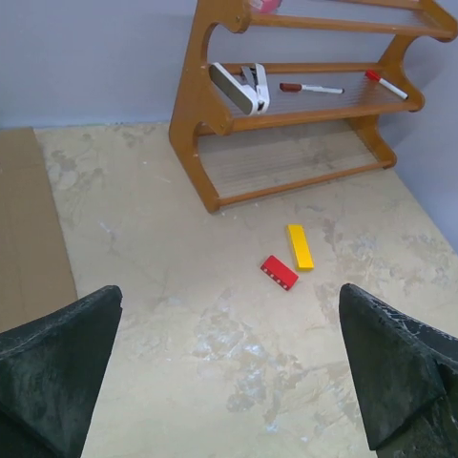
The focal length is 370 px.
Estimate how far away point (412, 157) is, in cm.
89.5
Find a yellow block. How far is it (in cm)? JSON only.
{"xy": [303, 258], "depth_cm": 63.5}
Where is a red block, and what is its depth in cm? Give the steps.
Location: (274, 267)
Endpoints: (265, 260), (293, 284)
Size in pixels = sqrt((293 - 265)**2 + (284 - 260)**2) = 37 px
Real size ~ 5.8 cm
Distance from the camera = focal length * real size / size in pixels = 370 * 5.8 / 37 = 58.0 cm
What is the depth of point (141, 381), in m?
0.459
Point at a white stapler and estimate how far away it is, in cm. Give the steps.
Location: (250, 95)
Endpoints: (219, 89), (267, 89)
Size in pixels = 267 - 219 = 48 px
Real size ~ 7.4 cm
Distance from the camera = focal length * real size / size in pixels = 370 * 7.4 / 48 = 57.0 cm
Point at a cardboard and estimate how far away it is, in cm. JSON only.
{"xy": [7, 276], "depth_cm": 47.1}
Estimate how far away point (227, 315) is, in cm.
54.5
